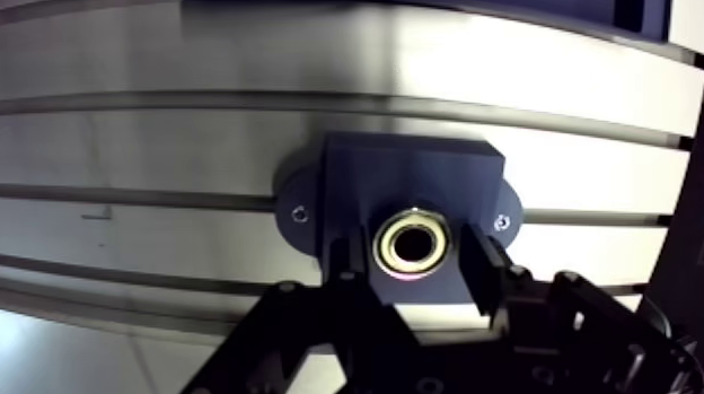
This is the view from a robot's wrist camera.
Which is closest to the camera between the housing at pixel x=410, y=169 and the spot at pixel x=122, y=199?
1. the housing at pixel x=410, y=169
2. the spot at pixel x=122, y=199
1.
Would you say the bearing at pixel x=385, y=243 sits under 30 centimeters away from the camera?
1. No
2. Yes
2.
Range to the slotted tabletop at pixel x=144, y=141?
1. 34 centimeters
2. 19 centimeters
2.
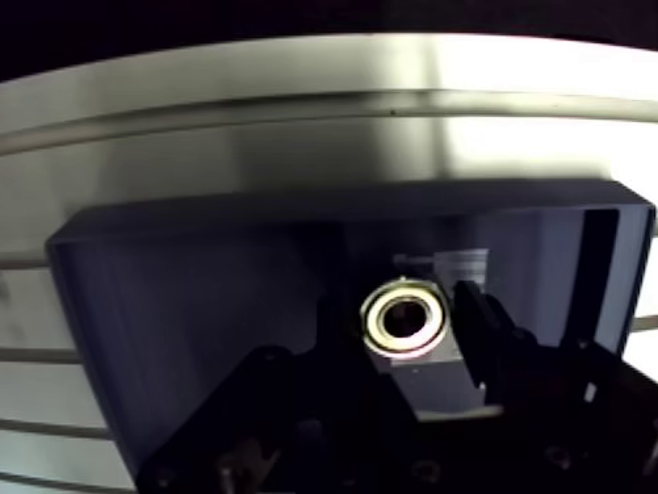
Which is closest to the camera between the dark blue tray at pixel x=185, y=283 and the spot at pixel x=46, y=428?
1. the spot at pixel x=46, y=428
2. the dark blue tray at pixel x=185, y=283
2.
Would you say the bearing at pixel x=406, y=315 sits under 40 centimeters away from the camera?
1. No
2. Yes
2.
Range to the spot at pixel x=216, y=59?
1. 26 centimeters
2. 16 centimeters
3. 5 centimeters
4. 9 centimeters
2.
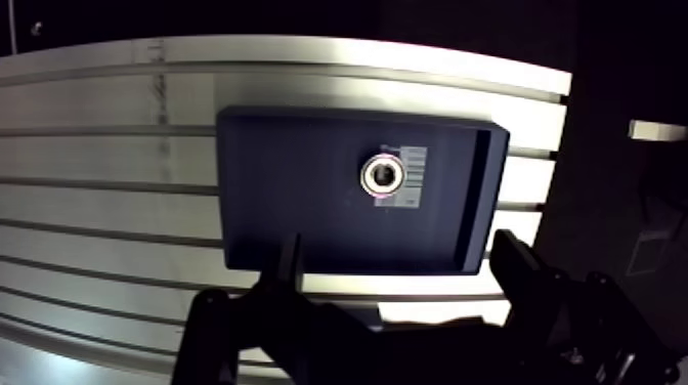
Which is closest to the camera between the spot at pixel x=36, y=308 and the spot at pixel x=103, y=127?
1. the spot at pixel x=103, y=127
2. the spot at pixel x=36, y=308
1.
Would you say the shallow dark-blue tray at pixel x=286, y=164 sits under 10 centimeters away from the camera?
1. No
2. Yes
1.
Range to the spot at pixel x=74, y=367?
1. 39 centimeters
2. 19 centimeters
1.
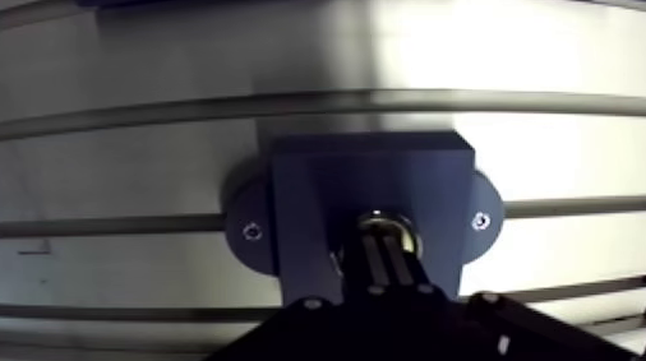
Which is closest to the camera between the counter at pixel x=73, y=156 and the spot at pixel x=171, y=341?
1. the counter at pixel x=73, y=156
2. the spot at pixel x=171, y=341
1.
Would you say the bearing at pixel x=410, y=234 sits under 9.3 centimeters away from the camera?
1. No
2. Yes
1.
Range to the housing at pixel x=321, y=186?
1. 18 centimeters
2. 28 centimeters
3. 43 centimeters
1.
